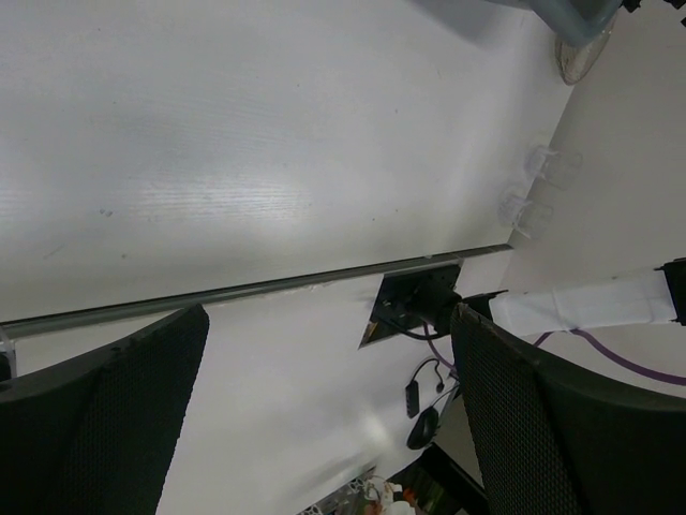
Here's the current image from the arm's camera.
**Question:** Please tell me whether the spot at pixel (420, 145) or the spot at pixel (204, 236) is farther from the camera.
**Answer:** the spot at pixel (420, 145)

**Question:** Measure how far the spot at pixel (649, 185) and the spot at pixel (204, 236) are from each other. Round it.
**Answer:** ~27 in

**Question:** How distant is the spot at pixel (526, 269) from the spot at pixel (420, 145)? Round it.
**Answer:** ~17 in

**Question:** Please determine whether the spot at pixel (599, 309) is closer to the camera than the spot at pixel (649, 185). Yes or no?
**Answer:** yes

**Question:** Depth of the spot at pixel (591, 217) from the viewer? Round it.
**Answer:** ~29 in

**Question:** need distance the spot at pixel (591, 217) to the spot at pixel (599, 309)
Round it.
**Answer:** ~13 in

